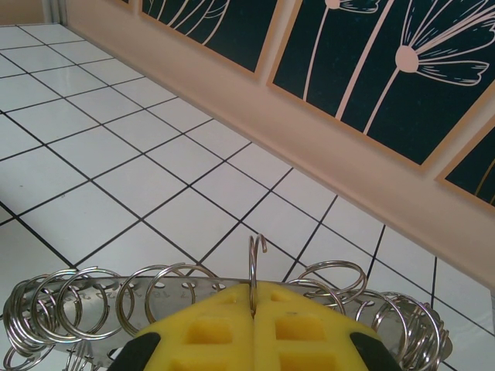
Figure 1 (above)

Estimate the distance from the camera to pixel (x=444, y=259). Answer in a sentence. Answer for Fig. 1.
The distance between the camera and pixel (x=444, y=259) comes out to 553 mm.

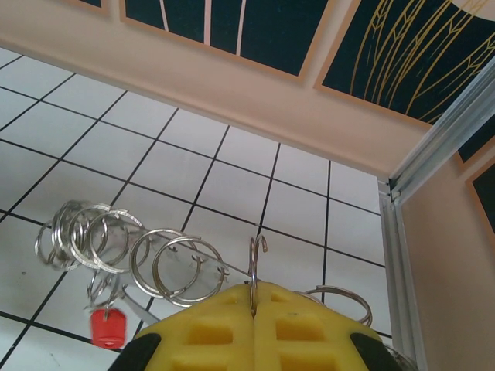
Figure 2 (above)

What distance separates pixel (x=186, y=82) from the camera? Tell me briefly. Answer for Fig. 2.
Measured from the camera, pixel (x=186, y=82) is 573 mm away.

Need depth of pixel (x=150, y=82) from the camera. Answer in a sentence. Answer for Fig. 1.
Relative to the camera, pixel (x=150, y=82) sits at a depth of 685 mm.

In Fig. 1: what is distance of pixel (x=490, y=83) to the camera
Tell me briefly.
By my estimate, pixel (x=490, y=83) is 426 mm from the camera.

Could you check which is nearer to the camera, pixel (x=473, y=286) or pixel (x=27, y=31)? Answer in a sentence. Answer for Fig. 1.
Of pixel (x=27, y=31) and pixel (x=473, y=286), the one nearer the lens is pixel (x=473, y=286).

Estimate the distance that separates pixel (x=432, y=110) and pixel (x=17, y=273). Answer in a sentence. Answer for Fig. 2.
Measured point to point, pixel (x=432, y=110) and pixel (x=17, y=273) are 631 mm apart.

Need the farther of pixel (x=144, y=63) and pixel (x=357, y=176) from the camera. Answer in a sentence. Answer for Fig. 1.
Of pixel (x=144, y=63) and pixel (x=357, y=176), the one sitting further away is pixel (x=144, y=63).

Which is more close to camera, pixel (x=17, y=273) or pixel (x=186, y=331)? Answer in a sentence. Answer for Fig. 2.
Weighing pixel (x=17, y=273) against pixel (x=186, y=331) for camera distance, the nearer is pixel (x=186, y=331).

